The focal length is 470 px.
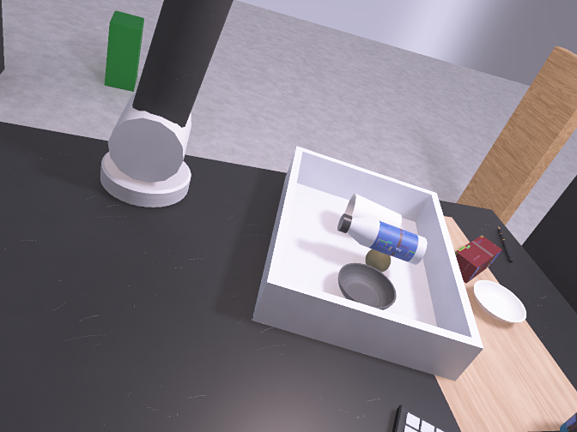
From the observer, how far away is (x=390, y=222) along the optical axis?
82.9cm

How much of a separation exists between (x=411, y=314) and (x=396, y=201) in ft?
0.93

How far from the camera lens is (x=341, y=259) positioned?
2.600ft

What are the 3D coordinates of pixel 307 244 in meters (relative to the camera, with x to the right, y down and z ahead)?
(0.034, 0.049, 0.796)

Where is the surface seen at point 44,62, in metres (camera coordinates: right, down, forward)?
(-1.250, -0.790, 2.396)

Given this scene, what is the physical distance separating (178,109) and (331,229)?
347 millimetres

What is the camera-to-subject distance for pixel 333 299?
0.60 metres

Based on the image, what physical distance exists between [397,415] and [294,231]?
35.3cm

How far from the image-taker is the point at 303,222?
0.84m

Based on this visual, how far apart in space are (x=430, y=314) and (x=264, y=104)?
2.28 meters

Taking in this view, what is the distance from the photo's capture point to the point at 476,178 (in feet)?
7.01

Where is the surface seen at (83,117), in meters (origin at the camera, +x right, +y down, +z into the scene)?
(-0.917, -0.444, 2.094)

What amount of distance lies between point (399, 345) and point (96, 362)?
1.241ft

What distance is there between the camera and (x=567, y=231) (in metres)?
1.13

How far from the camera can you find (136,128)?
675 mm

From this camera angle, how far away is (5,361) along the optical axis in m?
0.49

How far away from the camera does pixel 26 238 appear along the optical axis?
2.049ft

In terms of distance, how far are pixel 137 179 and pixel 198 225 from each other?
11.9cm
